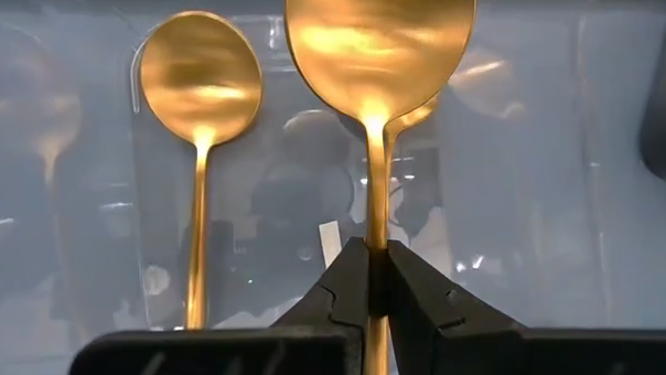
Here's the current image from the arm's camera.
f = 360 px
(1) What's the depth of the gold spoon at pixel (379,56) in this frame?
Solution: In this image, the depth of the gold spoon at pixel (379,56) is roughly 3.6 inches.
(2) Distance of pixel (405,357) from the lens?
Solution: From the look of it, pixel (405,357) is 3.0 inches from the camera.
(3) What depth does the camera see pixel (147,321) at?
Solution: The camera is separated from pixel (147,321) by 6.2 inches.
(4) Camera distance of pixel (427,141)?
Solution: The camera sees pixel (427,141) at a depth of 7.2 inches.
